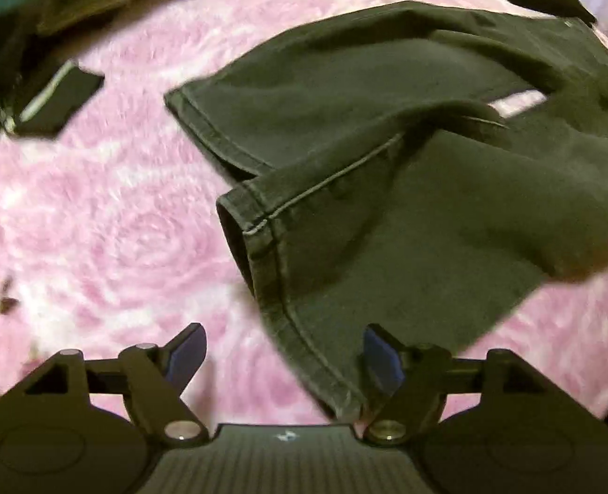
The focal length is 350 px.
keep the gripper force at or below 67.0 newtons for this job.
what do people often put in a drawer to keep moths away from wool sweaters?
cedar blocks or lavender sachets
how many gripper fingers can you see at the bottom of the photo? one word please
two
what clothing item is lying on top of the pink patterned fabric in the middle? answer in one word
trousers
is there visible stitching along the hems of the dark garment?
yes, you can see stitching along the hems.
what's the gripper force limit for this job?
67.0 newtons
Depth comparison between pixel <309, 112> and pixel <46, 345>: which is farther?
Pixel <309, 112> lies farther out.
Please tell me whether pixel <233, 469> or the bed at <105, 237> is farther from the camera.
The bed at <105, 237>, by depth.
